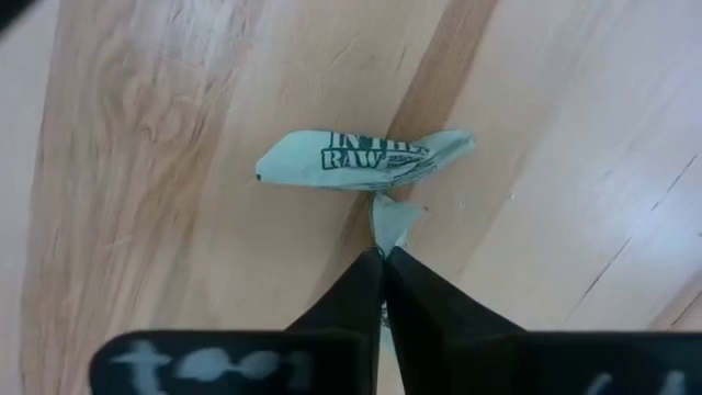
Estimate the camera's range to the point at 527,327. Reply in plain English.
The point at 527,327 lies at roughly 5.3 in from the camera.

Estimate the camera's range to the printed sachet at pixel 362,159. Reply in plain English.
The printed sachet at pixel 362,159 lies at roughly 4.0 in from the camera.

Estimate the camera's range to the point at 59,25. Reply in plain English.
The point at 59,25 lies at roughly 3.6 in from the camera.

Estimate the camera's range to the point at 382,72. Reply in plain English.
The point at 382,72 lies at roughly 3.9 in from the camera.

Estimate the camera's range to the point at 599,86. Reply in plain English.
The point at 599,86 lies at roughly 4.1 in from the camera.

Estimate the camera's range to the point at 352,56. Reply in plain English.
The point at 352,56 lies at roughly 3.9 in from the camera.

